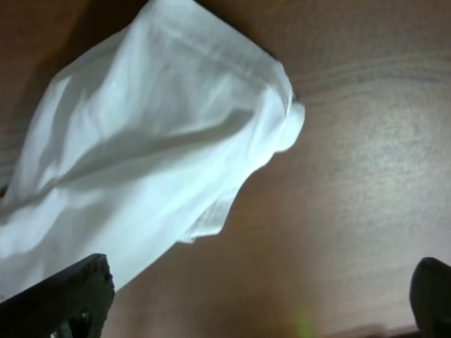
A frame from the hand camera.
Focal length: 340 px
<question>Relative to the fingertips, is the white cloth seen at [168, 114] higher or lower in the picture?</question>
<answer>higher</answer>
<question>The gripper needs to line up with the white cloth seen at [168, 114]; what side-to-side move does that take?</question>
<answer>left by 56 mm</answer>
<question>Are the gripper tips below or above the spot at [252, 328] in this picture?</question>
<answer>above</answer>
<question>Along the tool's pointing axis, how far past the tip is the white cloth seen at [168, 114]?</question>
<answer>about 119 mm</answer>
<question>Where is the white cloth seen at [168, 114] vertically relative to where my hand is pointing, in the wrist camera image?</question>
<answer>up by 7 mm</answer>
